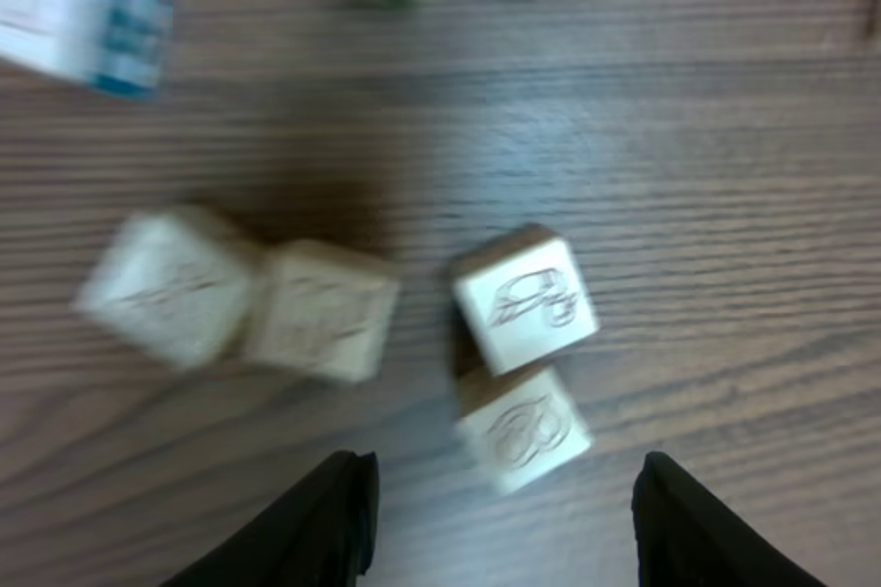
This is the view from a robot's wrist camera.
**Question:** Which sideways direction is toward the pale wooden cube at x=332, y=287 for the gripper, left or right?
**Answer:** left

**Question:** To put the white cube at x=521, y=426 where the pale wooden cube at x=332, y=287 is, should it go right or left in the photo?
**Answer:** left

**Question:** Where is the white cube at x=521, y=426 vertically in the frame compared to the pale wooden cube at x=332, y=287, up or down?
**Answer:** down

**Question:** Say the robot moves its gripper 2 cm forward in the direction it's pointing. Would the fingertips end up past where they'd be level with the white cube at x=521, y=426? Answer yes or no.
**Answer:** no

